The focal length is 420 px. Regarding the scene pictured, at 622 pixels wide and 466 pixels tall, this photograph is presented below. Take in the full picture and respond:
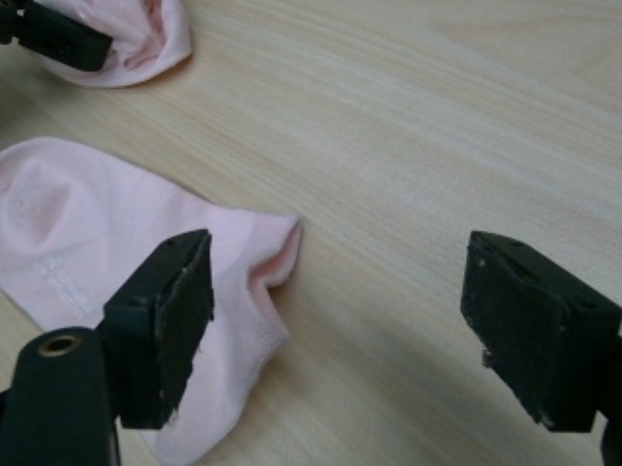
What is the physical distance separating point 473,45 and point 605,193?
0.268ft

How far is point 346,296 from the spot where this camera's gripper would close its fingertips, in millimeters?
43

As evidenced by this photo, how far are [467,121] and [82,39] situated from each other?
18.9 cm

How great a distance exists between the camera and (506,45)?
17.5cm

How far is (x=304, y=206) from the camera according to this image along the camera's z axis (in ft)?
0.56

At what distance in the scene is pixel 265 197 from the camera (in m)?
0.18

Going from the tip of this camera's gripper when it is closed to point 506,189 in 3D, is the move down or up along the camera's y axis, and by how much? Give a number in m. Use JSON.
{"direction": "up", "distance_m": 0.022}

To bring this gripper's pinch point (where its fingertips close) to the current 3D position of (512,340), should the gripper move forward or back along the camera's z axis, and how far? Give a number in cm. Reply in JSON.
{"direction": "back", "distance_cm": 3.0}

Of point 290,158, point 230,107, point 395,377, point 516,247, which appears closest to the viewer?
point 516,247

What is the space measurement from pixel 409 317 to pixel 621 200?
3.10 inches

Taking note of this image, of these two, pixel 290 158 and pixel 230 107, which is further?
pixel 230 107

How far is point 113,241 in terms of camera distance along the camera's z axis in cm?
18.3

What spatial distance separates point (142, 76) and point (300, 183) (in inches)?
4.45

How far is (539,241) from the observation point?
0.464 ft

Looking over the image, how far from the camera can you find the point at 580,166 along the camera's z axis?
14.8 centimetres

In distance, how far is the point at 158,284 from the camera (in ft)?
0.24

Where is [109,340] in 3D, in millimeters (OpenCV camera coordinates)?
(-32, 17, 66)

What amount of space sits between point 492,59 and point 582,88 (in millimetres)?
35

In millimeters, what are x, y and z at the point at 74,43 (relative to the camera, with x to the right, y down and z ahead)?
(-120, -96, 210)

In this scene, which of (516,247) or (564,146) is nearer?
(516,247)

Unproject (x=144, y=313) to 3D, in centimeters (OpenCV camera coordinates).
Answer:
(-2.6, 1.3, 6.5)

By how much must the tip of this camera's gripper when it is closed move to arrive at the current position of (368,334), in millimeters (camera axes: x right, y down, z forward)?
(13, 28, 32)

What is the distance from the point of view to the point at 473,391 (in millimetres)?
130

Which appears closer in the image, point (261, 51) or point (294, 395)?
point (294, 395)

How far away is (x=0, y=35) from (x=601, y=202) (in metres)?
0.27

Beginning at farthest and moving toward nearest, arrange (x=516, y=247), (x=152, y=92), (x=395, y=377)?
1. (x=152, y=92)
2. (x=395, y=377)
3. (x=516, y=247)

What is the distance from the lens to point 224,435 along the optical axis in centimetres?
14.0
